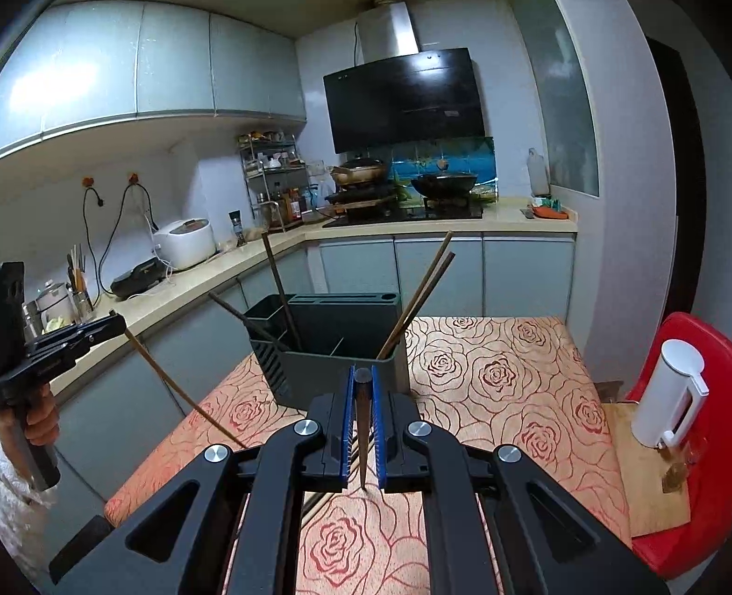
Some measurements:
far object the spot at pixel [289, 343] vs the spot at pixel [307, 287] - the spot at pixel [307, 287]
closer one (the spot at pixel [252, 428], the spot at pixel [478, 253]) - the spot at pixel [252, 428]
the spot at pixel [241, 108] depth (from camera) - 111.3 cm
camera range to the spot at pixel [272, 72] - 125.0 cm
